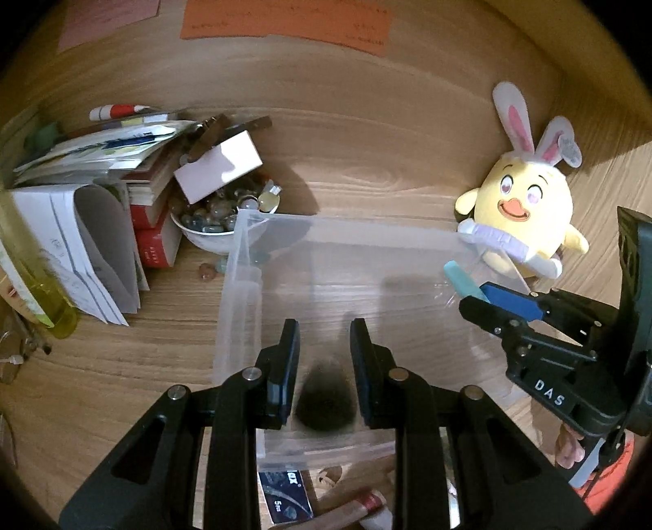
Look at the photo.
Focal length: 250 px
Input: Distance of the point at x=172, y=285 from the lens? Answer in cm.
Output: 20.6 cm.
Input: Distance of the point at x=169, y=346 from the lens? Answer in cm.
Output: 16.6 cm.
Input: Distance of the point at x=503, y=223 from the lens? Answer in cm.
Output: 26.1 cm.
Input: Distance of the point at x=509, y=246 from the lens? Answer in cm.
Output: 24.0 cm.
